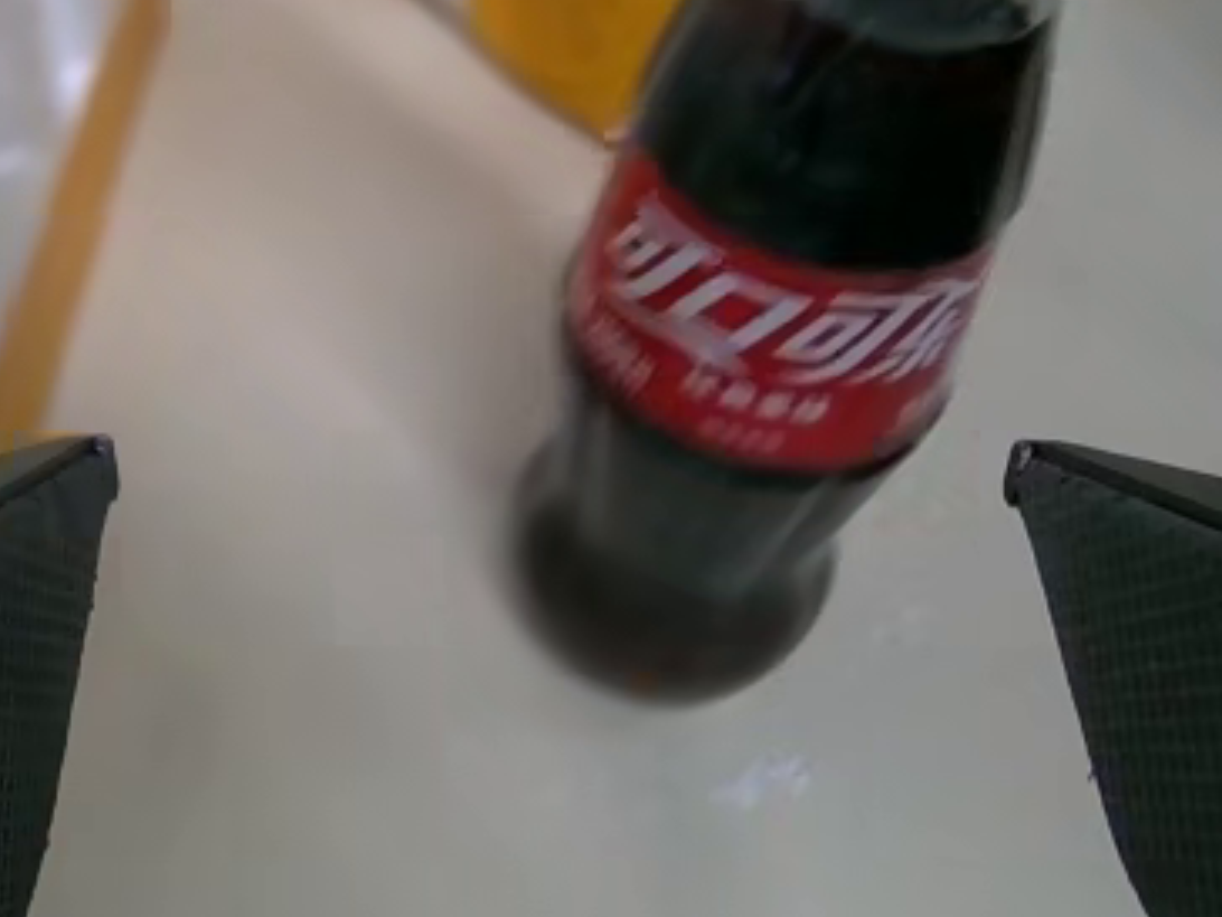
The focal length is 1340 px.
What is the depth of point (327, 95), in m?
0.337
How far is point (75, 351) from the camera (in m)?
0.282
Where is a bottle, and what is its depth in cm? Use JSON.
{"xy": [804, 206], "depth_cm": 15.5}
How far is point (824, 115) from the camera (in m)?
0.150
